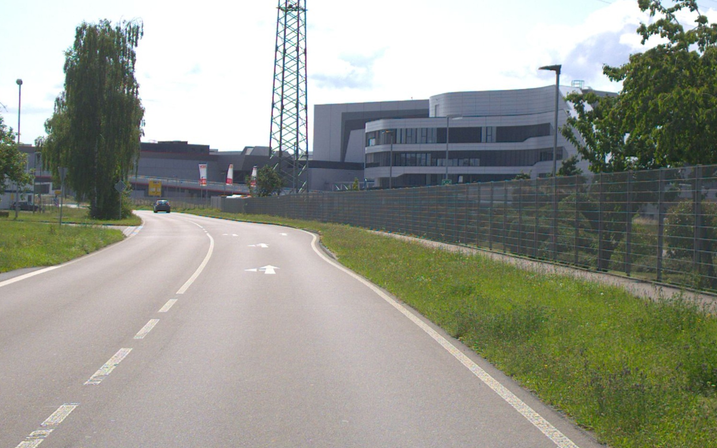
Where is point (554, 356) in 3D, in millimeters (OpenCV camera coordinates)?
(1750, 1172, 14567)

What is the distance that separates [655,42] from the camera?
3352 centimetres

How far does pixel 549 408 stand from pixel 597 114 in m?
26.3

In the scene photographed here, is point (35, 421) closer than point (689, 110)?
Yes

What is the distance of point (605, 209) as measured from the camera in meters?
35.9

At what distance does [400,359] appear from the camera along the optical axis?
15747 mm

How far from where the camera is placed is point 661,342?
16.1 metres

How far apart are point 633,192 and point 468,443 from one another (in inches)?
928

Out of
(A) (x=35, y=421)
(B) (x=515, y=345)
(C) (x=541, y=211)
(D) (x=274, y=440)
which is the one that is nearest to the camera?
(D) (x=274, y=440)

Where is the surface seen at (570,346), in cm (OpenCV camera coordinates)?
(208, 119, 1604)

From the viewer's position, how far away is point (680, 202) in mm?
29731

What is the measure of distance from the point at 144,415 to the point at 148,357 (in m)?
4.36

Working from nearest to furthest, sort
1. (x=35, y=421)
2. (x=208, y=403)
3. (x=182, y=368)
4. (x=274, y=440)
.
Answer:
(x=274, y=440) < (x=35, y=421) < (x=208, y=403) < (x=182, y=368)

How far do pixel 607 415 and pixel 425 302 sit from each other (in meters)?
12.5

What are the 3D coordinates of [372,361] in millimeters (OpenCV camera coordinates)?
(135, 1312, 15617)

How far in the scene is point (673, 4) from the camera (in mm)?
33312

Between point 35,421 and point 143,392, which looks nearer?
point 35,421

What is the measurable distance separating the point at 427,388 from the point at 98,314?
914 cm

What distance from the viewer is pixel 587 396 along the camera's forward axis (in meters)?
12.3

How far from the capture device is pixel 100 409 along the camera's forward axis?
12.0 meters

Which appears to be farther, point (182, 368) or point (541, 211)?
point (541, 211)

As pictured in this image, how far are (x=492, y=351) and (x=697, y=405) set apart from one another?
5.17 m

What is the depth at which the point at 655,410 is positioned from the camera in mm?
10650
